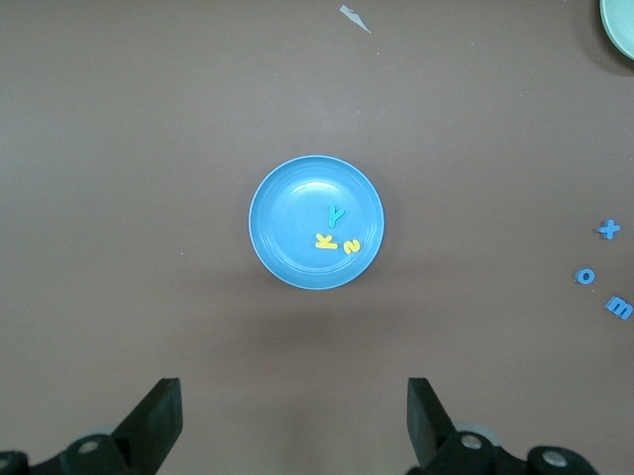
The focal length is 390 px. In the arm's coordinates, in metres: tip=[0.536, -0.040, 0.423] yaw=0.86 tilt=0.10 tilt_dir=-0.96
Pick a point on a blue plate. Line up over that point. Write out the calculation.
Blue plate: at (315, 215)
Where the gripper would land: (320, 232)
Gap right in the picture ≈ -0.007 m
Gap up in the picture ≈ 0.025 m
Picture right, in the arm's axes = (cos(yaw), sin(yaw)) = (cos(0.86), sin(0.86)) = (0.652, 0.758)
Picture up, in the arm's axes = (-sin(yaw), cos(yaw)) = (-0.758, 0.652)
Move = gap right × picture right + gap up × picture up = -0.007 × (0.652, 0.758) + 0.025 × (-0.758, 0.652) = (-0.024, 0.011) m
Goal = tip + move = (0.536, -0.040) + (-0.024, 0.011) = (0.512, -0.029) m
Length of the move = √((-0.024)² + 0.011²) = 0.026 m
Lined up before moving (within 0.02 m)? 0.026 ≥ 0.02, so no
